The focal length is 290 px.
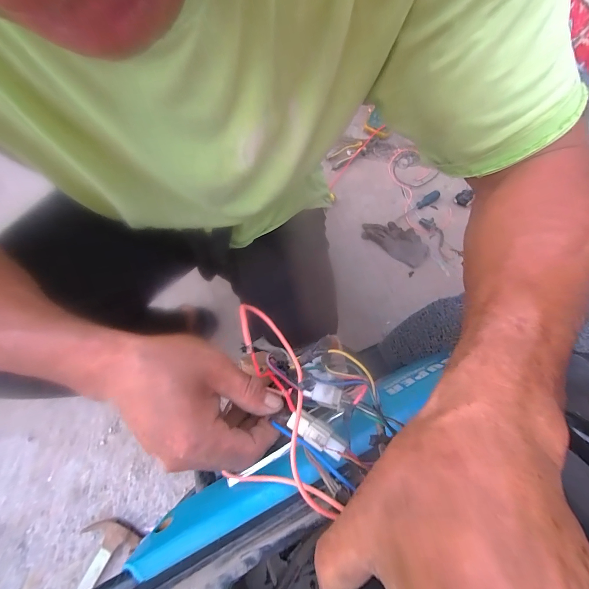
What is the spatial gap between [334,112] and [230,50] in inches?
3.64

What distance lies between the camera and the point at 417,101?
220mm

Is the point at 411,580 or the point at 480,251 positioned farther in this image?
the point at 480,251

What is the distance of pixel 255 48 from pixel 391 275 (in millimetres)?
735

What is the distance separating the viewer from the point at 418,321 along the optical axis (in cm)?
43.2

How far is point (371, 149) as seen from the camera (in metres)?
1.026

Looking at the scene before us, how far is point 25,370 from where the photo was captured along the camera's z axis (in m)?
0.206

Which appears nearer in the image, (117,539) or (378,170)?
(117,539)

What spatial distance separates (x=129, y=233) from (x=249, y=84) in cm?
31.2

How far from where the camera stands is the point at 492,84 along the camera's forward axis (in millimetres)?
190

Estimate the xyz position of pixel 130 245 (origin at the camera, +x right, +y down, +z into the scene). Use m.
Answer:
(-0.241, -0.072, 0.426)

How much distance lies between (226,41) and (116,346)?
0.693 ft

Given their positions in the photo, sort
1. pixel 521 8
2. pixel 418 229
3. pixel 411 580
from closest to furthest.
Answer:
1. pixel 411 580
2. pixel 521 8
3. pixel 418 229

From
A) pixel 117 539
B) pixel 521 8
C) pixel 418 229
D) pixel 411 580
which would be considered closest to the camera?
pixel 411 580

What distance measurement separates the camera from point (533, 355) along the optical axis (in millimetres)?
145

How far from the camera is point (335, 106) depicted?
0.776ft

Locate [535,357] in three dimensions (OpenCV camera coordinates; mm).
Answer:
(121, 32, 145)

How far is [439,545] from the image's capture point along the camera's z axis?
10.4cm

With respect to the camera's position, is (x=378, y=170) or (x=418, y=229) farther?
(x=378, y=170)

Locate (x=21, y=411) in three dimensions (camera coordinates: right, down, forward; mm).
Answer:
(-664, 286, 706)

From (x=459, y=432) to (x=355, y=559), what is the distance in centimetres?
7.3

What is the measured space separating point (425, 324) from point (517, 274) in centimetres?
26.9

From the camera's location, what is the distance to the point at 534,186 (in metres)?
0.203
